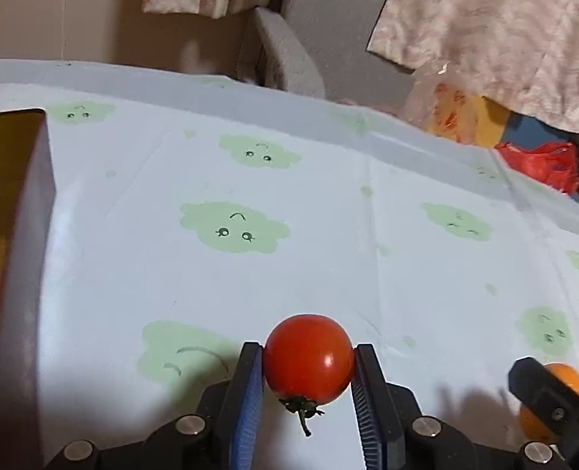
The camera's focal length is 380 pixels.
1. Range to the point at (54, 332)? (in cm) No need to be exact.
Approx. 15 centimeters
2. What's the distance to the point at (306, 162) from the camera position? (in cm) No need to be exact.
Approx. 31 centimeters
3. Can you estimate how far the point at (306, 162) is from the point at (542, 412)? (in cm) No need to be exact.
Approx. 25 centimeters
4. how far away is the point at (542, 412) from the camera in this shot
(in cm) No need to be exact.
Approx. 11 centimeters
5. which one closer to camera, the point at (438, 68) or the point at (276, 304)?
The point at (276, 304)
